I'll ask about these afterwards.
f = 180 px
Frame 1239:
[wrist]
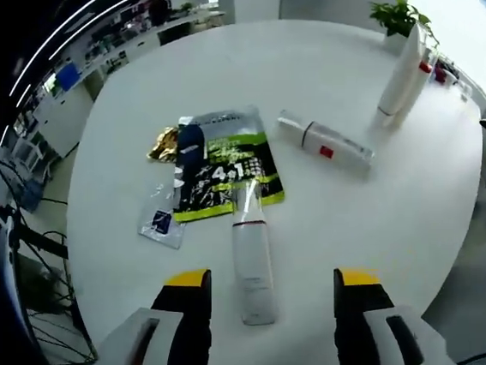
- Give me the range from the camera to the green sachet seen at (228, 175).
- That's 19.5 centimeters.
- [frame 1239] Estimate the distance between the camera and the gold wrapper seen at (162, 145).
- 23.5 centimeters or so.
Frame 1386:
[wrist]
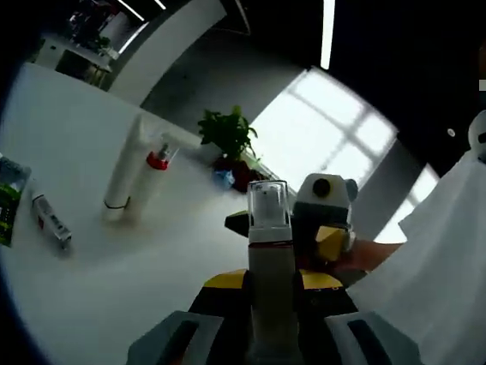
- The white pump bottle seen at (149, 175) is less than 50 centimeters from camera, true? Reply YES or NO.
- YES
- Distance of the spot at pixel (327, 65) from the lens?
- The depth is 201.7 centimeters.
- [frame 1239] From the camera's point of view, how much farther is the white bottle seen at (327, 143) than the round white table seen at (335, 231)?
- About 2.5 centimeters.
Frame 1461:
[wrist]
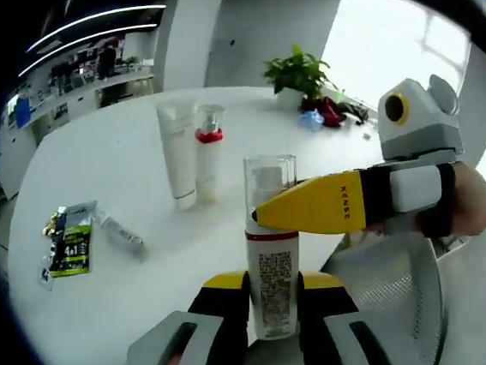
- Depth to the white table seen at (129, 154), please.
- It's 41.6 centimeters away.
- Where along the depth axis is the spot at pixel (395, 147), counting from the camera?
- That's 11.1 centimeters.
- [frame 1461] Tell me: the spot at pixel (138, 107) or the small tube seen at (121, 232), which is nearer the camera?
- The small tube seen at (121, 232) sits closer.
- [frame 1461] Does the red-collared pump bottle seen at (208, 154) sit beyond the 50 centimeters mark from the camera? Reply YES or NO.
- NO
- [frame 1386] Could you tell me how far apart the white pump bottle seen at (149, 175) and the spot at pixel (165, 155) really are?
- About 4.3 centimeters, straight-line.
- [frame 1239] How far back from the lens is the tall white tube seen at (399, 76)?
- The depth is 13.0 centimeters.
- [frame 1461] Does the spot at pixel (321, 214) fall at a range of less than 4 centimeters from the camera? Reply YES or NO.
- NO
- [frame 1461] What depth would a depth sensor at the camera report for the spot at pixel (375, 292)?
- Around 14.0 centimeters.
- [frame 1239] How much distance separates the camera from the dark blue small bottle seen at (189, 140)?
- It's 22.8 centimeters away.
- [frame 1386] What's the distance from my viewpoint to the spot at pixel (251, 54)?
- Close to 255.0 centimeters.
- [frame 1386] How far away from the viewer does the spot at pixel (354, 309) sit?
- Close to 5.1 centimeters.
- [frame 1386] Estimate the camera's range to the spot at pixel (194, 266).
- The depth is 31.2 centimeters.
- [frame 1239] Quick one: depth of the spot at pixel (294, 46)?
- 40.6 centimeters.
